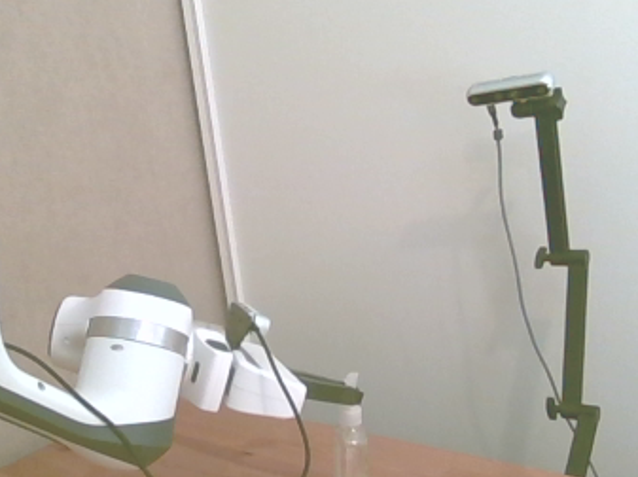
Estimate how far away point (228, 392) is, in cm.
75.3
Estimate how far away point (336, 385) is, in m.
0.85
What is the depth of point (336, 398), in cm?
85.5
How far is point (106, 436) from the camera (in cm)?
64.4
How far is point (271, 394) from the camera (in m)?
0.74
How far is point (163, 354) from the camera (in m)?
0.68
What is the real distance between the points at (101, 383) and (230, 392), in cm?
14.0
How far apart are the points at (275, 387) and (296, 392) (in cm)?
2.2
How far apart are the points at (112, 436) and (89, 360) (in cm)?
7.7
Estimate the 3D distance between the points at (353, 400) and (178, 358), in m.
0.25
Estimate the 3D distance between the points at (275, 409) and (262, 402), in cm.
1.6
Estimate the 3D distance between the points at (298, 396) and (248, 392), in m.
0.05
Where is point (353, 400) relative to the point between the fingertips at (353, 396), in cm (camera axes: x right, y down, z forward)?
-0.1, 0.3, -0.9
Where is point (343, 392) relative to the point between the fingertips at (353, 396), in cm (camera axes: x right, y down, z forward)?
-1.3, -0.6, -1.6
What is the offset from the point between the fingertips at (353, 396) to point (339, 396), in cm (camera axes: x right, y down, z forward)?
-1.7, -0.2, -1.7
